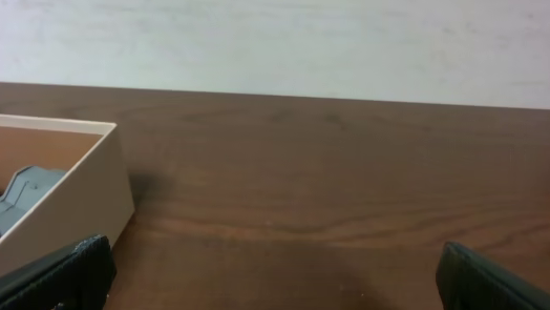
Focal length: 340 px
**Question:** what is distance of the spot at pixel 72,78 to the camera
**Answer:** about 59.1 cm

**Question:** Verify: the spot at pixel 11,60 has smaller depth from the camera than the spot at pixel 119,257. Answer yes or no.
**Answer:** no

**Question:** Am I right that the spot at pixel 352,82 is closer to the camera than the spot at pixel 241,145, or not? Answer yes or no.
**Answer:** no

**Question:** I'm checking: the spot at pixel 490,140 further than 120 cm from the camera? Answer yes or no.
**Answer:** no

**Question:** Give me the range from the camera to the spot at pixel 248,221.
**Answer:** about 34.5 cm

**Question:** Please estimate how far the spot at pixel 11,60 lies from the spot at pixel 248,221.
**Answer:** about 54.5 cm

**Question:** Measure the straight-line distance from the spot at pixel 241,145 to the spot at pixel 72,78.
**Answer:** about 36.2 cm

